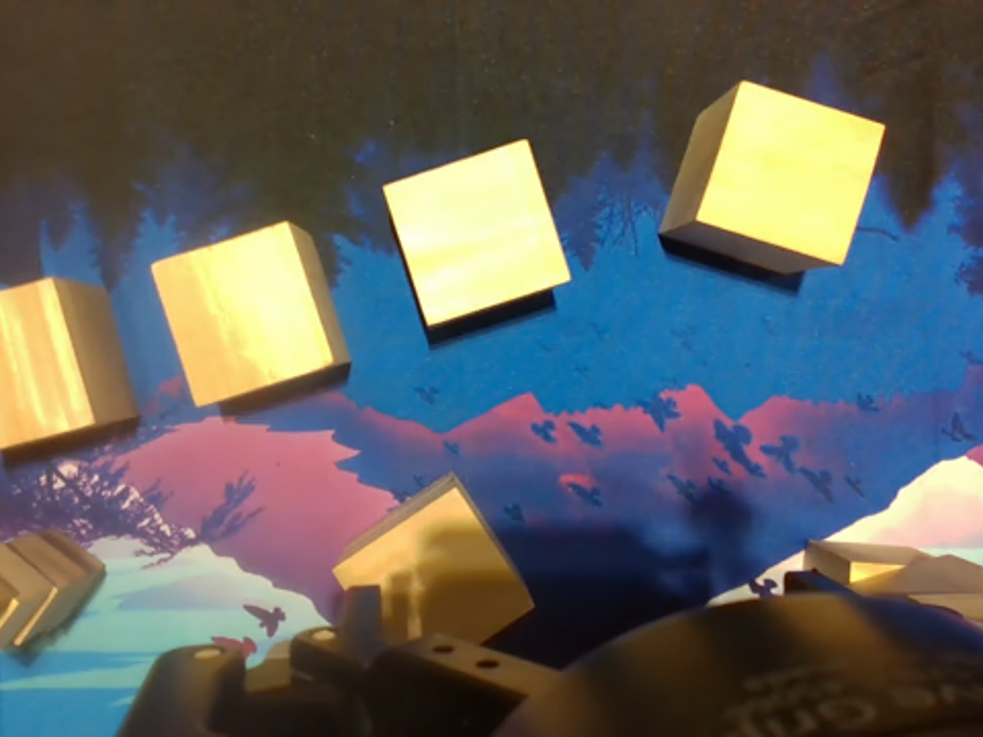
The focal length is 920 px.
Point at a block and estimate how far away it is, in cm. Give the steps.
Location: (777, 170)
Opposite edges: (686, 152), (860, 208)
Size in pixels = √((860 - 686)² + (208 - 152)²) = 183 px
Physical size ≈ 7.5 cm
Depth = focal length · physical size / size in pixels = 920 · 7.5 / 183 = 37.7 cm
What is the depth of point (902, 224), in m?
0.423
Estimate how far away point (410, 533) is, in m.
0.358
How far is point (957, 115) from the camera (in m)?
0.422
